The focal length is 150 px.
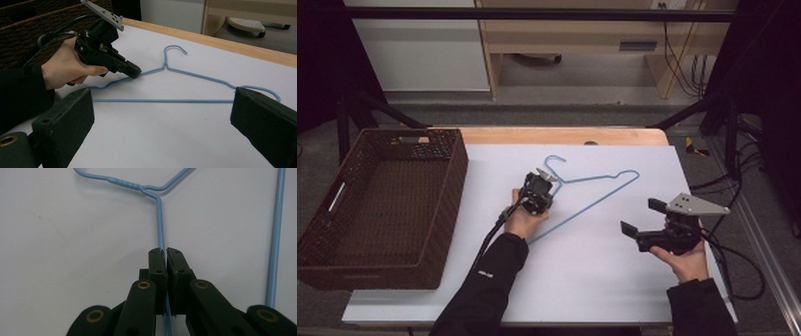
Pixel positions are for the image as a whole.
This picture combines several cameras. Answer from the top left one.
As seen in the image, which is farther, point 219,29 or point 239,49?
point 219,29

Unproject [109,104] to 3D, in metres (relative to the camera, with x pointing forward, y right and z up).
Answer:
(0.292, -0.074, -0.040)

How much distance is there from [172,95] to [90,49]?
0.168m

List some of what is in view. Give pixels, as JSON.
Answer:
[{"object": "hanger", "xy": [195, 75]}]

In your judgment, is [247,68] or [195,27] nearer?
[247,68]

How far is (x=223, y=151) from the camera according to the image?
0.676ft

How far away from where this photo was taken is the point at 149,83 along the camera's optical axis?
32.7 centimetres

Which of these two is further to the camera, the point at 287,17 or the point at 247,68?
the point at 287,17

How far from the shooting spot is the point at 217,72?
33.0 centimetres

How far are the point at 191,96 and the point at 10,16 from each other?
64.3cm

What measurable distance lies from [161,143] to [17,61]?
0.384 metres

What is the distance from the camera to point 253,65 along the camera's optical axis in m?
0.333

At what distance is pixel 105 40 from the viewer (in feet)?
0.856

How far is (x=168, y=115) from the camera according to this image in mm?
259

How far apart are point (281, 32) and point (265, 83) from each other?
1.818m

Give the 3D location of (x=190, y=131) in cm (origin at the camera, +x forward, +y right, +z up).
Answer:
(23.3, 6.5, -7.4)

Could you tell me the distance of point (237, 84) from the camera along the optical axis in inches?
11.62

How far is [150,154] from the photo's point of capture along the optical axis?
8.44 inches
